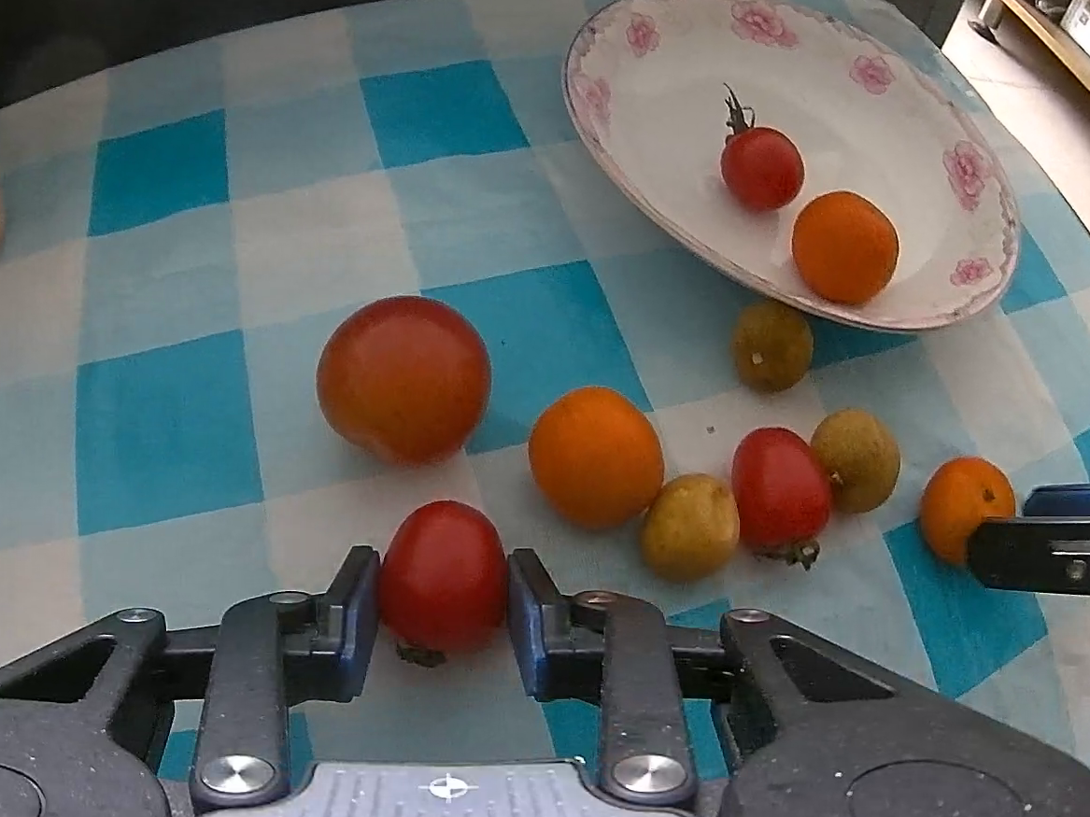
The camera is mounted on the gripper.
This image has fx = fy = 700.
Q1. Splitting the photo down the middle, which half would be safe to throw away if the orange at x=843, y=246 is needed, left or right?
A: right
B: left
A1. B

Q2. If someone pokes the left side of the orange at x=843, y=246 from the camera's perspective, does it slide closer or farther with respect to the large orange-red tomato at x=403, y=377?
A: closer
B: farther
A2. B

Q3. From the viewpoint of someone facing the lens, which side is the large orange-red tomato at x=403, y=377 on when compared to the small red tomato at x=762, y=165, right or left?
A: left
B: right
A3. B

